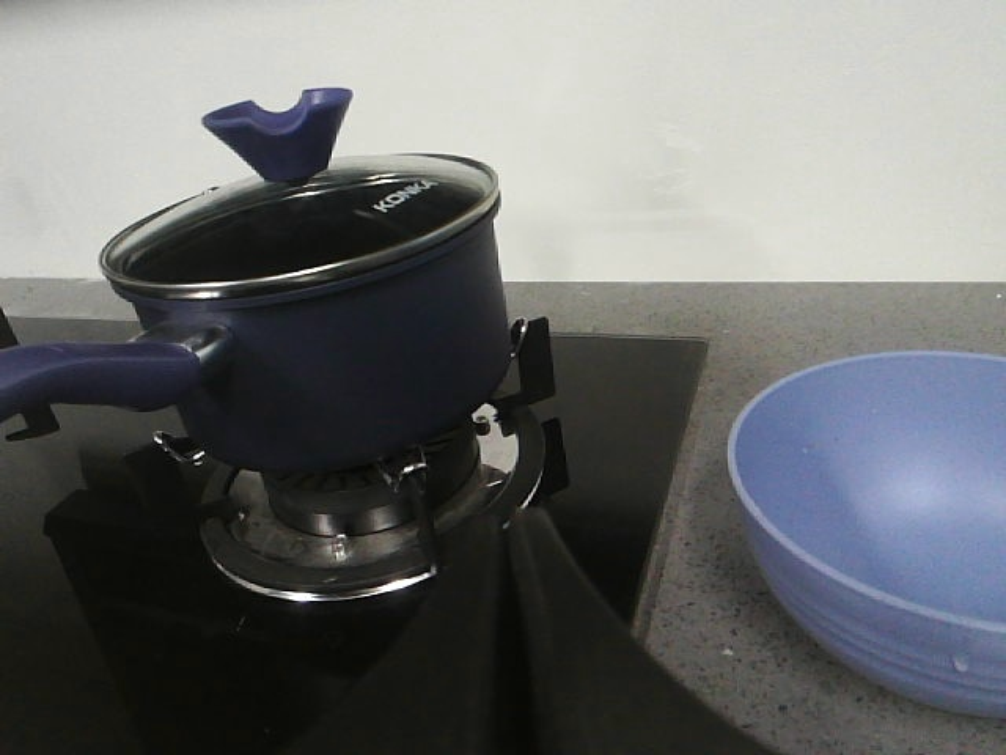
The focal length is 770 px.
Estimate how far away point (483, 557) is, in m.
0.097
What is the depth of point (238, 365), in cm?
28.1
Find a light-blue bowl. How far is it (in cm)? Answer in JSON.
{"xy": [868, 460], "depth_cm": 32.2}
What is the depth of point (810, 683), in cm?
27.2
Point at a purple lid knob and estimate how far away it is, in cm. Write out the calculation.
Position in the image: (288, 145)
Opposite edges: (278, 112), (291, 180)
Size in pixels = sqrt((291 - 278)^2 + (180 - 112)^2) = 69 px
True size: about 2.8 cm
Depth = focal length * true size / size in pixels = 770 * 2.8 / 69 = 31.2 cm
